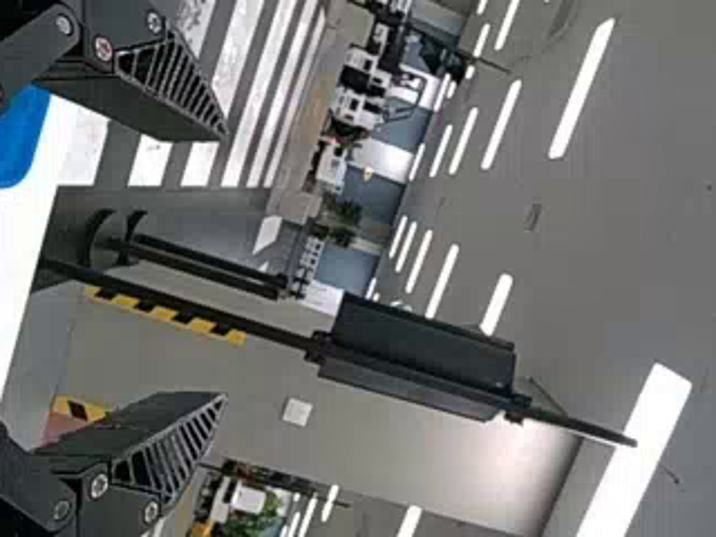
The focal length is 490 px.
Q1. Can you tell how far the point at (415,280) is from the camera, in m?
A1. 8.169 meters

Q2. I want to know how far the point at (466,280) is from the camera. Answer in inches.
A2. 214.4 inches

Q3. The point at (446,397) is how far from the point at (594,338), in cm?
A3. 139.5 centimeters

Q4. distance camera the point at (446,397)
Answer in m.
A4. 1.784 meters

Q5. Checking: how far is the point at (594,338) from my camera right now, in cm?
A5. 270.6 centimeters

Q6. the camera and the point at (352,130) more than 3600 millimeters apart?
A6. Yes

